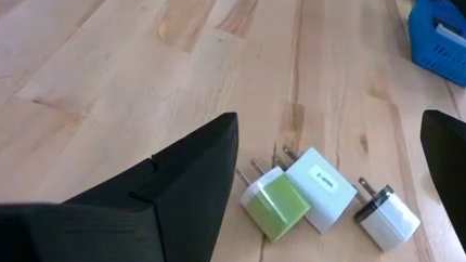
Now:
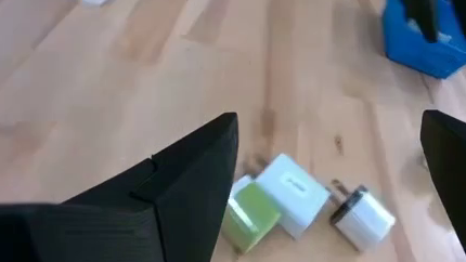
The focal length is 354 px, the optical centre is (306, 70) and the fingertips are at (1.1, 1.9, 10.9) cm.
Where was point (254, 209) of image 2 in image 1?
[283, 200]
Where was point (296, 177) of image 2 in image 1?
[325, 171]
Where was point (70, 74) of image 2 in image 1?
[110, 55]
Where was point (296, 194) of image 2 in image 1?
[324, 188]
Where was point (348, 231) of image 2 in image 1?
[372, 229]
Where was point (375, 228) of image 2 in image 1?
[400, 229]
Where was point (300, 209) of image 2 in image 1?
[328, 204]
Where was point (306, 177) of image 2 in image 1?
[334, 172]
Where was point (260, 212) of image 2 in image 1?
[289, 204]
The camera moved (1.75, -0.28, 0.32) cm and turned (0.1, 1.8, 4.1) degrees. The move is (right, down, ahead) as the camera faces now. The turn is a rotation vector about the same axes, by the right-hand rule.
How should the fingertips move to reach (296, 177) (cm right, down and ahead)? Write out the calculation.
Match in image 1: (325, 171)
Lens distortion: small
Corrected for the turn = (325, 171) rotated by (-0.1, -1.8, -4.1) degrees = (321, 170)
Disparity in x = 321 - 296 = 25 px
Pixels from centre = 321 - 306 = 15 px
Depth = (focal length * move right - pixels from centre * move ahead) / disparity = (354 * 1.75 - 15 * 0.32) / 25 = (619.5 - 4.8) / 25 = 614.7 / 25 = 24.6 cm
Right of the camera = (x - centre x) * depth / focal length = (296 - 306) * 24.6 / 354 = -0.7 cm
Down from the camera = (y - centre y) * depth / focal length = (177 - 70) * 24.6 / 354 = 7.4 cm
From the fingertips = (right, down, depth) - fingertips = (-0.7, 7.4, 24.6) - (1.1, 1.9, 10.9) = (-1.8, 5.5, 13.7) cm
If I closed now, would that point be between the fingertips? no
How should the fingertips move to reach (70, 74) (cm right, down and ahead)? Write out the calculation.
Match in image 1: (110, 55)
Lens distortion: small
Corrected for the turn = (110, 55) rotated by (-0.1, -1.8, -4.1) degrees = (95, 70)
Disparity in x = 95 - 70 = 25 px
Pixels from centre = 95 - 306 = -211 px
Depth = (focal length * move right - pixels from centre * move ahead) / disparity = (354 * 1.75 - (-211) * 0.32) / 25 = (619.5 - (-67.52)) / 25 = 687.02 / 25 = 27.5 cm
Right of the camera: about -18.5 cm
Down from the camera: about 0.3 cm
From the fingertips = (right, down, depth) - fingertips = (-18.5, 0.3, 27.5) - (1.1, 1.9, 10.9) = (-19.6, -1.6, 16.6) cm
If I closed now, would that point be between the fingertips? no
